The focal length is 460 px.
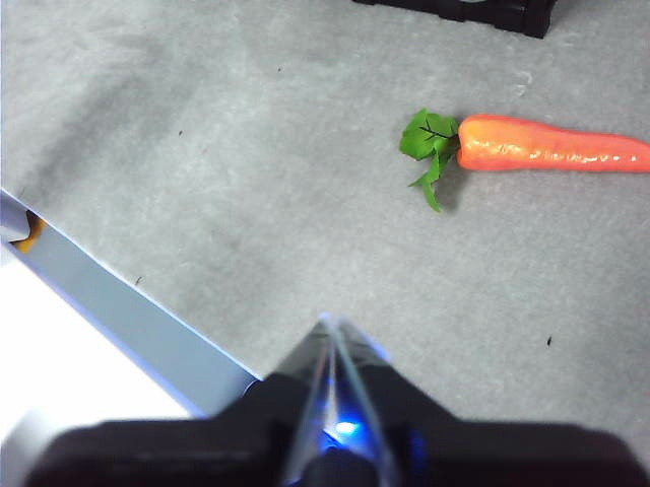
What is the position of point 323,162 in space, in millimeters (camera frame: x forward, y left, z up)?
(405, 9, 70)

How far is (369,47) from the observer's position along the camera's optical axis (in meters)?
0.432

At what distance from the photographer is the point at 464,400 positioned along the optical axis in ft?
1.004

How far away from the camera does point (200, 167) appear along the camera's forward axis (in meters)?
0.450

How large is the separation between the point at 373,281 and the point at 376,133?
5.22 inches

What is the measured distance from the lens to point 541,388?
0.294 meters

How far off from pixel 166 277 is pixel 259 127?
0.547 feet

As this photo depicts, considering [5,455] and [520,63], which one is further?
[5,455]

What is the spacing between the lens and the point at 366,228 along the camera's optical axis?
37.1cm

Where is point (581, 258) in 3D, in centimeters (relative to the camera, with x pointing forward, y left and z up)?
(31.1, -16.8, -1.1)

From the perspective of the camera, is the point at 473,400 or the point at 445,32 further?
the point at 445,32

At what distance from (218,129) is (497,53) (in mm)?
266

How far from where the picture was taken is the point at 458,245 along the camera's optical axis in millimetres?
342

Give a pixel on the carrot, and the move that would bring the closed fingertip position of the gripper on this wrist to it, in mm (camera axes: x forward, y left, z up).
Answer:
(548, 145), offset (181, -148, 92)

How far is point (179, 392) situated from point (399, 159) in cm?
26.4

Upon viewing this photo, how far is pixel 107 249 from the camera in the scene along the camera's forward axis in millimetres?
452

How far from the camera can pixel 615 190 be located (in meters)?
0.318

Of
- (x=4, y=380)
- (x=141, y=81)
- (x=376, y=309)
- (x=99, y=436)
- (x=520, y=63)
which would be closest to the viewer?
(x=99, y=436)
